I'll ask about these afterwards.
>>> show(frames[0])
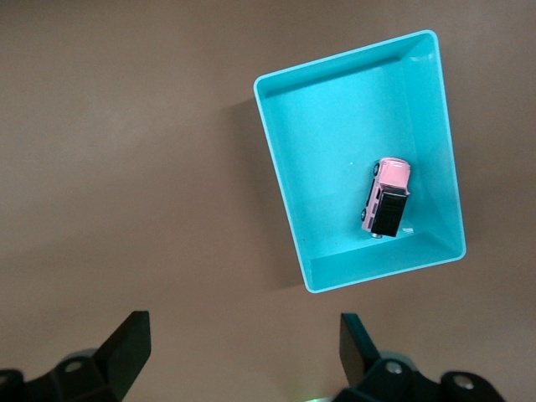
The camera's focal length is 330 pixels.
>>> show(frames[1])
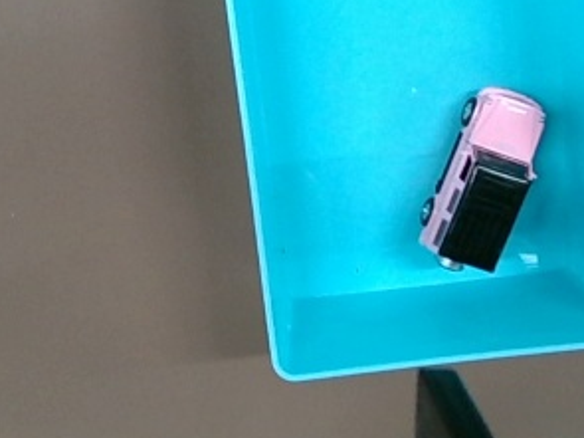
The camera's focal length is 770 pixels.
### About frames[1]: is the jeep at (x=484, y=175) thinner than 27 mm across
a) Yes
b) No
b)

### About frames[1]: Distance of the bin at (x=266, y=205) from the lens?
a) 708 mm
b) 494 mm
b)

